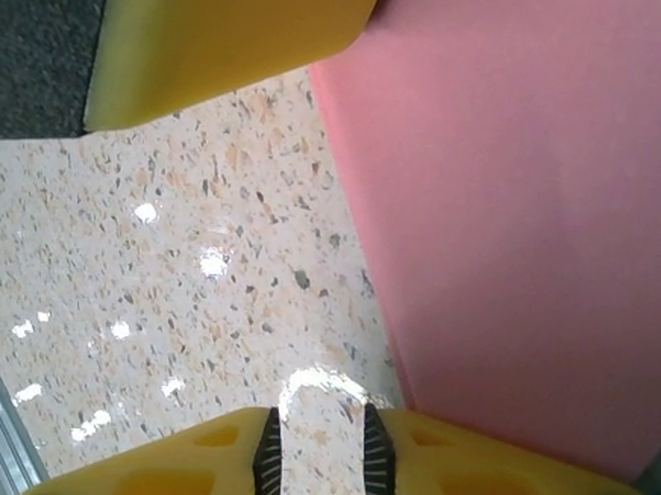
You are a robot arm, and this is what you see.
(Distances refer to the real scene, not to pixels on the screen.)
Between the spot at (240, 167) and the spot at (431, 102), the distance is 1.8 inches.
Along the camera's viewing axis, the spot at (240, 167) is 4.4 inches out.
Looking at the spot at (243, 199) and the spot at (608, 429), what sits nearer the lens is the spot at (608, 429).
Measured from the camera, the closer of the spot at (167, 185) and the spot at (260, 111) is the spot at (260, 111).
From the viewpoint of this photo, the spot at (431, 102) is 3.1 inches away.
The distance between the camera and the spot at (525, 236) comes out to 2.9 inches.
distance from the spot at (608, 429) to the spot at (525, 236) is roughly 1.0 inches
